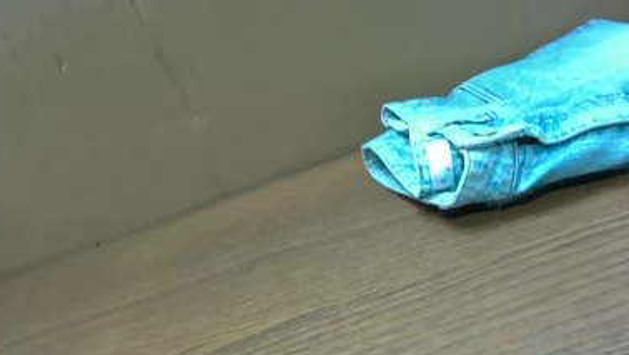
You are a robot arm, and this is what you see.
**How far is the brown cardboard wall at (70, 44) from me, looking through this camera?**
It's 543 mm away.

**checking depth order, the surface at (380, 200) or the surface at (210, 319) nearer the camera?**
Closer: the surface at (210, 319)

**Report the point-to-point distance between the surface at (40, 119) and the brown cardboard wall at (70, 44).**
Best guess: 96 mm.

**Can you tell if the surface at (97, 37) is closer to the camera than the surface at (282, 147)? Write 1 for yes and 0 for no.**
1

**Roughly how far is the surface at (97, 37) from the surface at (55, 4) in the actual scene?**
Somewhere around 50 mm.

